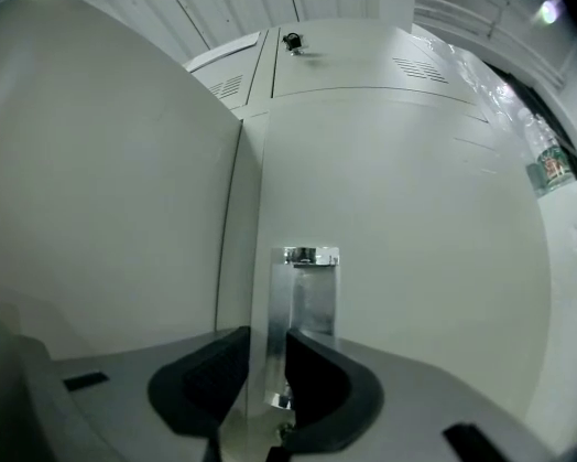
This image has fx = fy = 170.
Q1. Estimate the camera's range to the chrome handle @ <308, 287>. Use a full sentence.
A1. Measured from the camera, the chrome handle @ <308, 287> is 4.1 in away.

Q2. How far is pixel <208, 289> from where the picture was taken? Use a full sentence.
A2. Seen from the camera, pixel <208, 289> lies at a depth of 4.3 in.

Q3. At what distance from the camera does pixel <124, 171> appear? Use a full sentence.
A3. In this image, the depth of pixel <124, 171> is roughly 2.6 in.

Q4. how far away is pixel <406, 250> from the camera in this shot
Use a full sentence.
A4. The z-distance from the camera to pixel <406, 250> is 3.7 in.

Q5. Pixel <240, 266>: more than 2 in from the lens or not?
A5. yep

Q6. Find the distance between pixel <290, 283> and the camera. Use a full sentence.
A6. The estimated depth of pixel <290, 283> from the camera is 4.2 in.

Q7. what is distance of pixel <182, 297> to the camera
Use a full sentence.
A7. In this image, the depth of pixel <182, 297> is roughly 3.6 in.

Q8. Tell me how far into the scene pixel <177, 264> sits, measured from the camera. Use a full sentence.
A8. From the viewpoint of this photo, pixel <177, 264> is 3.6 in away.

